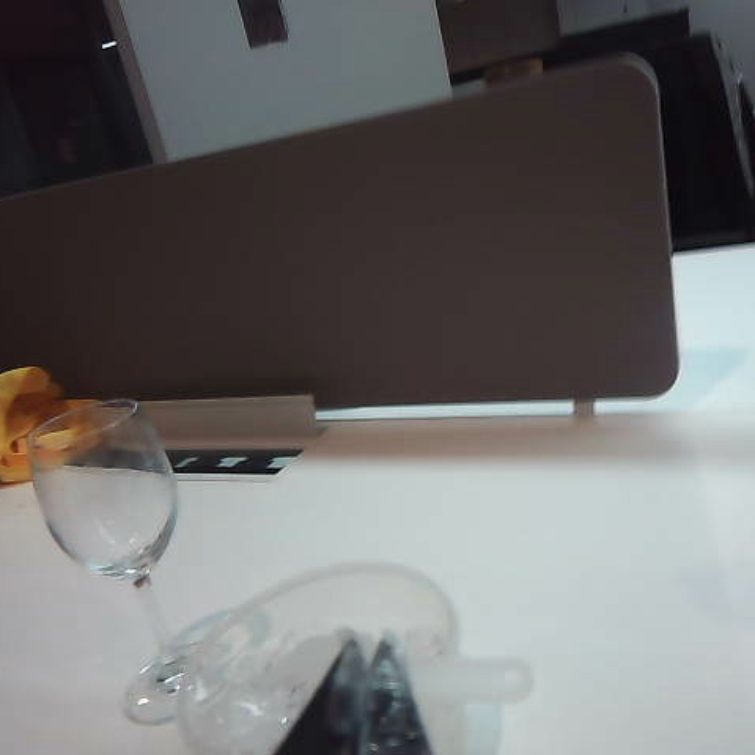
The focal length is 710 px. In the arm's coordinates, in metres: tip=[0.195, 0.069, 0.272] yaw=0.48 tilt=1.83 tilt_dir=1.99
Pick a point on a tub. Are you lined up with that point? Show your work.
Tub: at (255, 631)
Where the gripper would land if lowered straight down: below the picture
Offset right in the picture ≈ -0.145 m
Offset up in the picture ≈ 0.299 m
Picture right, in the arm's axes = (cos(yaw), sin(yaw)) = (cos(0.48), sin(0.48)) = (0.887, 0.462)
Picture up, in the arm's axes = (-sin(yaw), cos(yaw)) = (-0.462, 0.887)
Move = offset right * picture right + offset up * picture up = -0.145 * (0.887, 0.462) + 0.299 * (-0.462, 0.887) = (-0.267, 0.198) m
Goal = tip + move = (0.195, 0.069) + (-0.267, 0.198) = (-0.072, 0.267) m
Distance to move = sqrt((-0.267)^2 + 0.198^2) = 0.332 m
Lined up (within 0.02 m)? 0.332 >= 0.02, so no
